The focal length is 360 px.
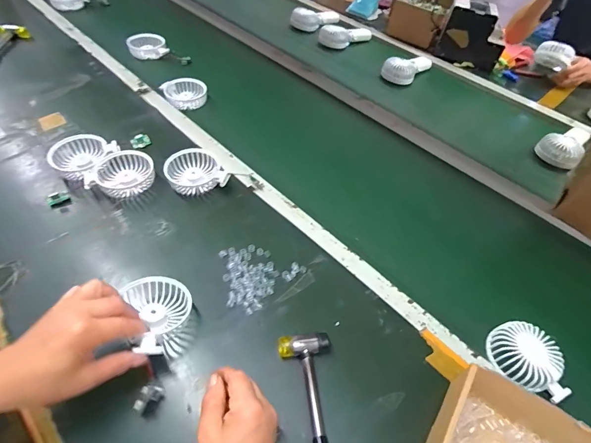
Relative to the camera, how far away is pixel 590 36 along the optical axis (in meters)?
1.118

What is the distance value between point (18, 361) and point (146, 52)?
836 millimetres

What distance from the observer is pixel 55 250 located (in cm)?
52.1

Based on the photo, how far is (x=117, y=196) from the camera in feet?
1.905

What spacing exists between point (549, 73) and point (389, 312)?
1.044 metres

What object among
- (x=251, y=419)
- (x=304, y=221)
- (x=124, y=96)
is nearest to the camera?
(x=251, y=419)

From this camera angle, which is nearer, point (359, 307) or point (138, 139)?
point (359, 307)

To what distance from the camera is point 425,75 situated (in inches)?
40.45

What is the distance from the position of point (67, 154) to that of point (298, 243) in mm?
454

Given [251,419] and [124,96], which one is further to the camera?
[124,96]

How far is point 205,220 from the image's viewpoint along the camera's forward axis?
22.40 inches

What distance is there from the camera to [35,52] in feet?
2.798

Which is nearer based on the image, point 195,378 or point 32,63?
point 195,378

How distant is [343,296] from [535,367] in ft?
0.833

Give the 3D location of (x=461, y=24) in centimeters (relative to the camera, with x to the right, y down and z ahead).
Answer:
(48.0, -57.0, 103.5)

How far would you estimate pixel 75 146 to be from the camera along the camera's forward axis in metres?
0.642

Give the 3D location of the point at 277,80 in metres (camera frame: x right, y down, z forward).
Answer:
(-0.055, -0.428, 1.084)

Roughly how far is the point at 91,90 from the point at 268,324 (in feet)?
2.149

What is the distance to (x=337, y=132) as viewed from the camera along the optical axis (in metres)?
0.971

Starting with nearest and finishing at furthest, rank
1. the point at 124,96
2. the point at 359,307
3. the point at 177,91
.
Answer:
the point at 359,307 → the point at 124,96 → the point at 177,91

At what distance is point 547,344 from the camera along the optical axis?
0.479 m

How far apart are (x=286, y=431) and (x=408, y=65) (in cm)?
92.4

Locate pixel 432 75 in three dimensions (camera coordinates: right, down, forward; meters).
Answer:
(0.395, -0.422, 1.033)
